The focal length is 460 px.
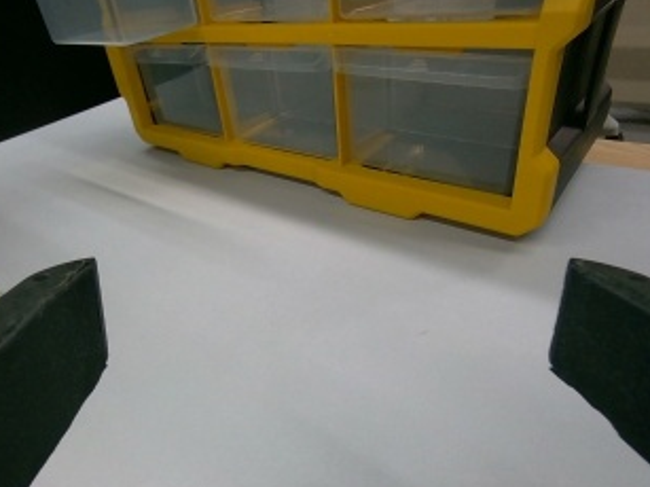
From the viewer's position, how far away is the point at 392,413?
190 millimetres

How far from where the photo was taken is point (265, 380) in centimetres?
20.9

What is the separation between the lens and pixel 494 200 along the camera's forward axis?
0.900 ft

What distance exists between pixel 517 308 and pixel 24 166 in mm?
499

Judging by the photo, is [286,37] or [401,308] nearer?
[401,308]

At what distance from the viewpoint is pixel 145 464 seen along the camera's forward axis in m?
0.178

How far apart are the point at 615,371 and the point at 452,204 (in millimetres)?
205

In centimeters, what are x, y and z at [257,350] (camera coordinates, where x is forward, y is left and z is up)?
(22.5, 3.4, -5.3)

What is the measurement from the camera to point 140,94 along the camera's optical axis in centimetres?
44.8

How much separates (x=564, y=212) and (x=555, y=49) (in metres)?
0.116

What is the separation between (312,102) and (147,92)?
21.2 cm

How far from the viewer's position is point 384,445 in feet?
0.585

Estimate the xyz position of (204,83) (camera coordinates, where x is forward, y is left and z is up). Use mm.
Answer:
(387, 104, 137)

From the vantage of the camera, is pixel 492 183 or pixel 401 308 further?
pixel 492 183

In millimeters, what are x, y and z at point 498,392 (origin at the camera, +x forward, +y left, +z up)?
(194, -71, -61)

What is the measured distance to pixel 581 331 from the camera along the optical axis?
0.302 ft

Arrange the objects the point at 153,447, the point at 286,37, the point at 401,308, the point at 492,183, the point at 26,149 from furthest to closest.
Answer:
the point at 26,149 → the point at 286,37 → the point at 492,183 → the point at 401,308 → the point at 153,447

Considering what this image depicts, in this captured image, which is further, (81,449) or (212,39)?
(212,39)

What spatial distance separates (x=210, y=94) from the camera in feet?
1.277

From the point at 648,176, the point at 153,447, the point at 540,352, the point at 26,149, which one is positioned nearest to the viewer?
the point at 153,447

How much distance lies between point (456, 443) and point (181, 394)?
119 mm

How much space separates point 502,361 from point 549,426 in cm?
3.3

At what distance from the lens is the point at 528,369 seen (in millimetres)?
203
